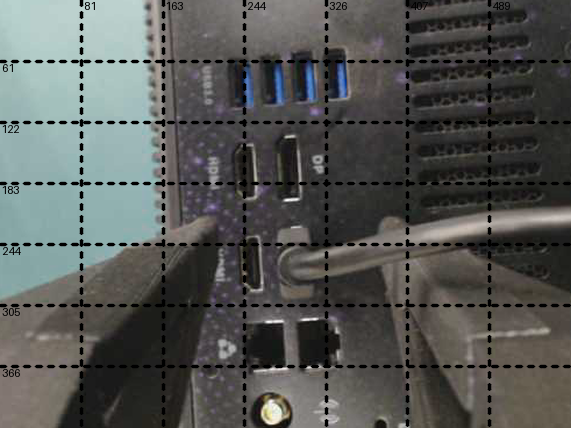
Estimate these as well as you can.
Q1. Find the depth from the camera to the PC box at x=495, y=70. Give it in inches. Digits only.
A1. 7.3

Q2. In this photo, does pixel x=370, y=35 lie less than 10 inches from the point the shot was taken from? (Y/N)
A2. Y

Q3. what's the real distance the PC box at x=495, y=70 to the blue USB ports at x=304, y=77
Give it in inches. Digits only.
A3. 1.9

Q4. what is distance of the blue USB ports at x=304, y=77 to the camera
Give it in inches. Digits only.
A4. 7.7

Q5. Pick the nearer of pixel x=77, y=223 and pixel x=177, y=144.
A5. pixel x=177, y=144

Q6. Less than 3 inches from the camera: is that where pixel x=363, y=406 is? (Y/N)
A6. N

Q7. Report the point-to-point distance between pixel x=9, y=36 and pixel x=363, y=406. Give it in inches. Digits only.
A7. 12.6

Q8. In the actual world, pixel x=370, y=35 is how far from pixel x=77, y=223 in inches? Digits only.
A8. 10.2

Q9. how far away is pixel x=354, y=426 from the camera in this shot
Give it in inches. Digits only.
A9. 7.4

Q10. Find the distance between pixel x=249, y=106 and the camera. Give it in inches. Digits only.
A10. 7.7

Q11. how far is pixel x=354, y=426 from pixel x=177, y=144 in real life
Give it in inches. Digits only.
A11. 3.3

